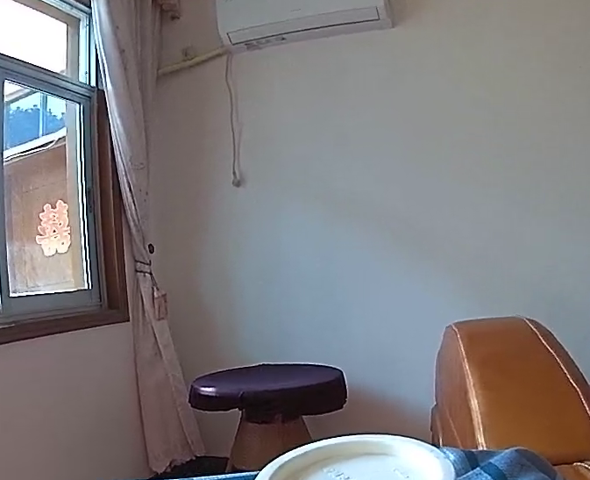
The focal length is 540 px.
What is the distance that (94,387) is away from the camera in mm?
2007

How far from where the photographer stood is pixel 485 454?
364mm

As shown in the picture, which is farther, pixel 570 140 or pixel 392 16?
pixel 392 16

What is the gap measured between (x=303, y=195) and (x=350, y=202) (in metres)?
0.215

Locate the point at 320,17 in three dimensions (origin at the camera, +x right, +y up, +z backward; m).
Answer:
(0.131, 1.066, -2.404)

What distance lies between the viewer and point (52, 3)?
2.169 m

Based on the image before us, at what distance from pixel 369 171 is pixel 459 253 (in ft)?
1.740

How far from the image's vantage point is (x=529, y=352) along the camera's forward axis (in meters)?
1.143

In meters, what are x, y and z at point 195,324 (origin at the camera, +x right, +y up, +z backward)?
(-0.478, -0.401, -2.554)

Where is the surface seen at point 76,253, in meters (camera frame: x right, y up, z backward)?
(-0.936, -0.021, -2.214)

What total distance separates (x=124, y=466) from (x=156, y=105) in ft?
5.852

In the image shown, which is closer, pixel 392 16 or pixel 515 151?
pixel 515 151

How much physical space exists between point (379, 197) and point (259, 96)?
2.472 ft

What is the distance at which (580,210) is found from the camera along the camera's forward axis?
2144 mm

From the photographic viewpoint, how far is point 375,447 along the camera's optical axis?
279 millimetres

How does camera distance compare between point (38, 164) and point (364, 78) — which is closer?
point (38, 164)

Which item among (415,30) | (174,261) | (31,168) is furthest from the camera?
(174,261)

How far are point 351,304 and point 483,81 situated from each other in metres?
1.207

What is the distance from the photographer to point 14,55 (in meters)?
1.844

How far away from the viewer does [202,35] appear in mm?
2668

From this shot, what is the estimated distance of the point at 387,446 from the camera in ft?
0.903

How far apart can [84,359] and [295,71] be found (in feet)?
5.308

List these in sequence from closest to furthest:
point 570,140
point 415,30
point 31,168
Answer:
point 31,168, point 570,140, point 415,30
